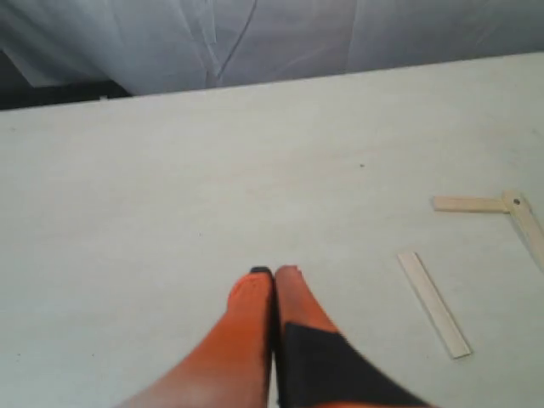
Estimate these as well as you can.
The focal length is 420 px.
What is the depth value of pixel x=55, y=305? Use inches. 15.9 in
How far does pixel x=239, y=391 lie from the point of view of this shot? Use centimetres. 6.2 cm
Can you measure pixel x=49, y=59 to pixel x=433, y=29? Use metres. 0.738 m
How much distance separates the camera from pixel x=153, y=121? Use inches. 22.9 in
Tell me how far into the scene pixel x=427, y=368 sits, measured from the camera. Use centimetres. 37.8 cm
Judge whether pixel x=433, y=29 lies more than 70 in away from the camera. no
